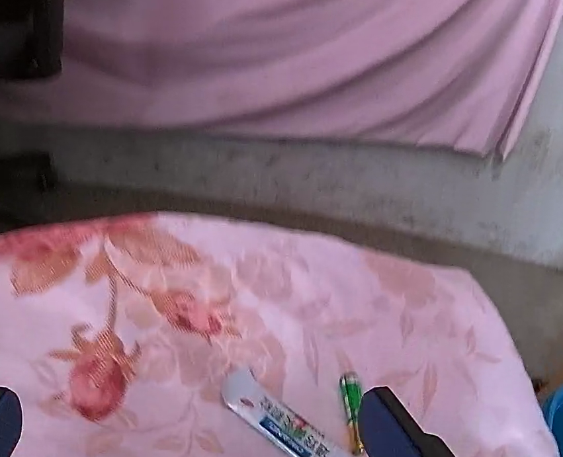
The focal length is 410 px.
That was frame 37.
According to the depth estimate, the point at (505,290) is 136 centimeters from the camera.
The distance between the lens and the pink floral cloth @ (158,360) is 16 centimeters.
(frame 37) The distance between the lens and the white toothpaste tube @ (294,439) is 15 centimeters.
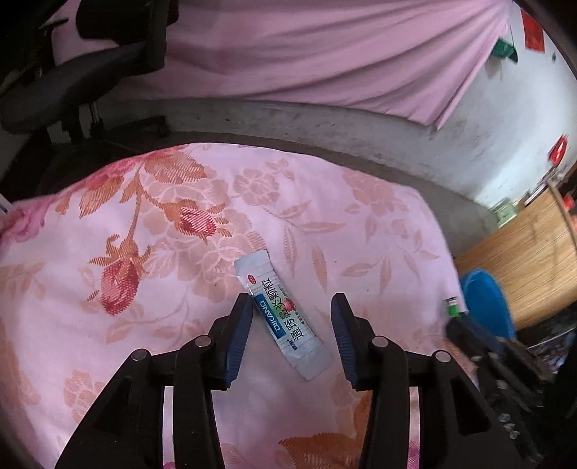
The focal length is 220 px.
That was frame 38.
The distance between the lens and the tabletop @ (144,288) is 10 centimeters.
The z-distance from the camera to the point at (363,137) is 101 centimeters.
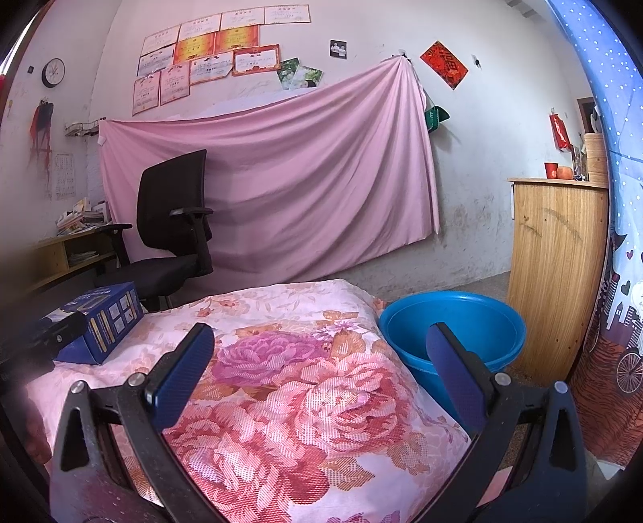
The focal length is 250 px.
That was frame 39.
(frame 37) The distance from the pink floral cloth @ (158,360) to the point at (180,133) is 91 centimeters.
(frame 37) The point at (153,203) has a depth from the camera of 104 centimeters.
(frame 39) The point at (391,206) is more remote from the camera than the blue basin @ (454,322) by 79 centimeters.
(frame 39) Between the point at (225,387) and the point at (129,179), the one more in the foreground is the point at (225,387).
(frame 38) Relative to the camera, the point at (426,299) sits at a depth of 15 centimeters.
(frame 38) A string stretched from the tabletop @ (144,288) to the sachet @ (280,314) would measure 7 centimeters.
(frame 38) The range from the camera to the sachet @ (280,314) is 12 centimeters.
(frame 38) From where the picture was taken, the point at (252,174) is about 16 centimeters away.
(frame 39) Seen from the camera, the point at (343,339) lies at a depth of 29 centimeters.
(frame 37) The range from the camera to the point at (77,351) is 15 centimeters.
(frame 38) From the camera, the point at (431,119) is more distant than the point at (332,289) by 67 centimeters.
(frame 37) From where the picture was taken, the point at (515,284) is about 142 centimeters away.
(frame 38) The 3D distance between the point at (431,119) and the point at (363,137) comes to 39 centimeters.
